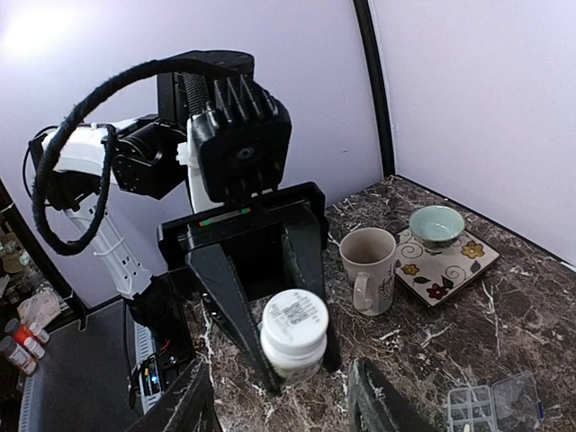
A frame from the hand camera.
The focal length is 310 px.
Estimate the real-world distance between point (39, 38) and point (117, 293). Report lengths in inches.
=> around 26.2 inches
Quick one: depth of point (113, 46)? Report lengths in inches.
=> around 20.2 inches
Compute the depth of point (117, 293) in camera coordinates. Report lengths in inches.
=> around 29.5 inches
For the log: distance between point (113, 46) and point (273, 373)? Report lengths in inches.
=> around 26.4 inches
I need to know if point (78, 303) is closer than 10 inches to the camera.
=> no
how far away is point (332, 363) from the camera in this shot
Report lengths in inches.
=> around 5.3 inches
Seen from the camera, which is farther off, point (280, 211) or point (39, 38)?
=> point (39, 38)
